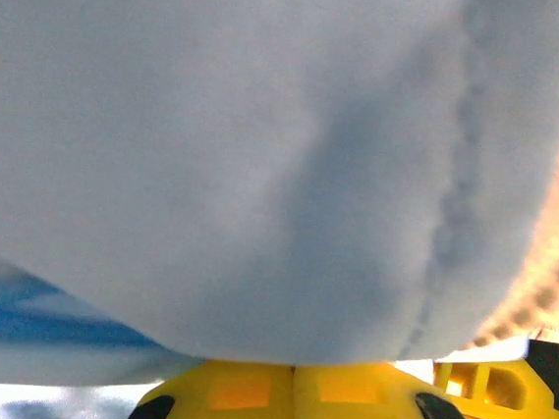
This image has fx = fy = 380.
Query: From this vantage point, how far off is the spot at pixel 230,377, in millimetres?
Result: The depth is 71 millimetres.
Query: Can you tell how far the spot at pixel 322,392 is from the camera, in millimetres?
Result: I'd say 66 millimetres.
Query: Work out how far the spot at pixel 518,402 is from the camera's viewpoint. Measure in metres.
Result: Its depth is about 0.107 metres.
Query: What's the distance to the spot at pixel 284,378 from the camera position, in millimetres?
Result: I'd estimate 69 millimetres.
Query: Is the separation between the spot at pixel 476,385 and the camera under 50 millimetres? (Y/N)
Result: N
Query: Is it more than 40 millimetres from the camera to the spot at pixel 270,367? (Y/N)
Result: Y
